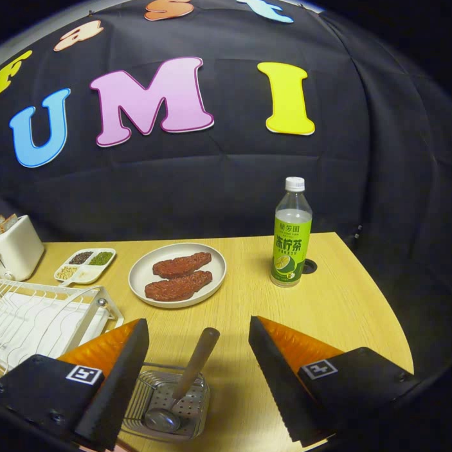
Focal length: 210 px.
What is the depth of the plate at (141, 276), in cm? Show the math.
True size ~ 19.2 cm
Edges: (129, 282), (226, 268)
Apparent size = sqrt((226 - 129)**2 + (282 - 268)**2) = 98 px
Depth = focal length * true size / apparent size = 210 * 19.2 / 98 = 41.1 cm
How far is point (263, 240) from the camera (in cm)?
48.9
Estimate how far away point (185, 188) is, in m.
0.583
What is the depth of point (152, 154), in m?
0.536
